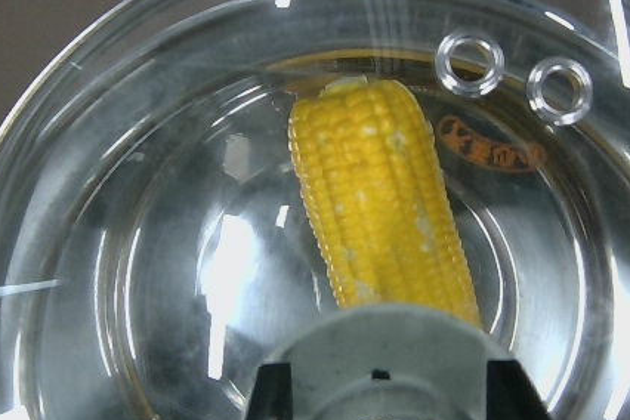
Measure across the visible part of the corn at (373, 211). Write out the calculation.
Real size ≈ 4.8 cm
Opposite edges: (312, 228), (443, 193)
Size in pixels = √((443 − 312)² + (228 − 193)²) = 136 px
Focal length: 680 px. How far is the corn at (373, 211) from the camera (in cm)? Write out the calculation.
Distance from the camera = focal length × real size ÷ size in pixels = 680 × 4.8 ÷ 136 = 24.0 cm
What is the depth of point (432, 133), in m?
0.24
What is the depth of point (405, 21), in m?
0.20
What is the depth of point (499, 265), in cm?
28.3
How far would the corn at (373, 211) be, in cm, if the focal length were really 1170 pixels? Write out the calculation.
Distance from the camera = focal length × real size ÷ size in pixels = 1170 × 4.8 ÷ 136 = 41.3 cm
